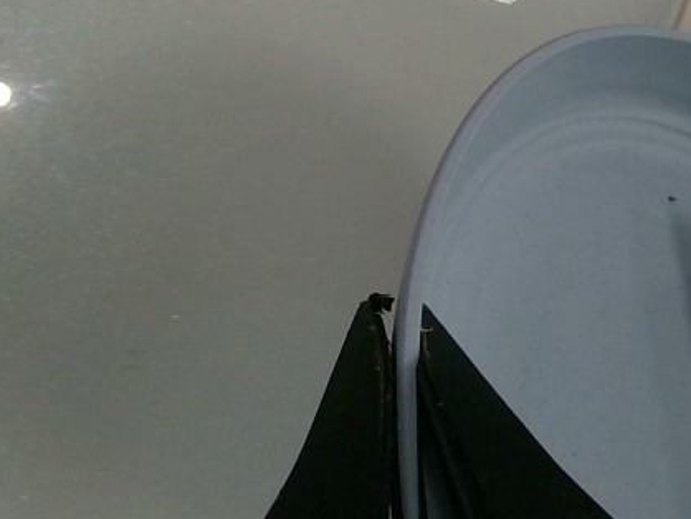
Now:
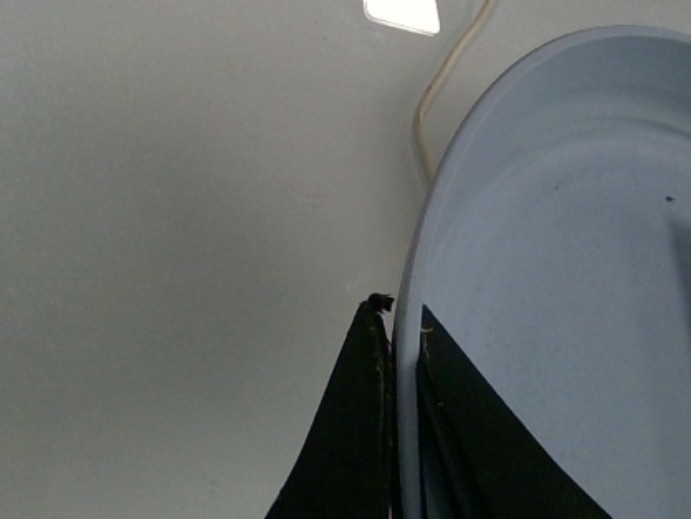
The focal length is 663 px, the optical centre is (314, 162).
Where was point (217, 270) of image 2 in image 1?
hidden
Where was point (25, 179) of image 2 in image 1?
[239, 134]
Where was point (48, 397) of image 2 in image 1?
[286, 420]
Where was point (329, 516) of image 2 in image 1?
on the gripper
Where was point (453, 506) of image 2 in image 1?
on the gripper
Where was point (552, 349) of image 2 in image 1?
moved
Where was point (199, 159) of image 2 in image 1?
[429, 118]
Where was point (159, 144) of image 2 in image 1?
[384, 97]
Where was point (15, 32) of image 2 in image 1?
out of view
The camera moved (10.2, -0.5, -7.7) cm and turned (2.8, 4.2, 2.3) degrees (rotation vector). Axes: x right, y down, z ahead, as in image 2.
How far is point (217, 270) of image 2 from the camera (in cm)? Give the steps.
Match in image 1: hidden, so can't triangulate
Depth by eye ≈ 37.6 cm
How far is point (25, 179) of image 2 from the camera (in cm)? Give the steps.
Match in image 1: (239, 134)
Lens distortion: small
Corrected for the turn = (239, 134) rotated by (-2.8, -4.2, -2.3) degrees = (189, 170)
Shift in x = 189 - 25 = 164 px
Pixels from centre = 189 - 314 = -125 px
Depth = (focal length · move right - pixels from centre · move ahead) / shift = (663 · 10.2 - (-125) · (-7.7)) / 164 = (6762.6 - 962.5) / 164 = 5800.1 / 164 = 35.4 cm
